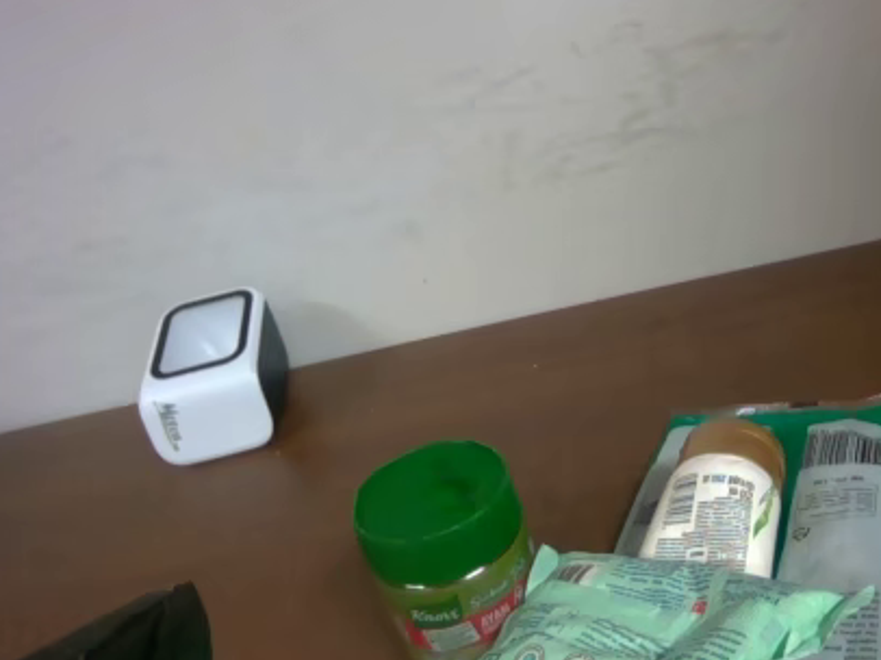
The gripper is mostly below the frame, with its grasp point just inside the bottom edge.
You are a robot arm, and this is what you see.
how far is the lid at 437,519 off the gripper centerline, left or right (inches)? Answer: 1.5 in to the left
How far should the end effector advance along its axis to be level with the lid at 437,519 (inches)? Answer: 5.8 in
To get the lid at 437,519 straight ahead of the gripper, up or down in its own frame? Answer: down
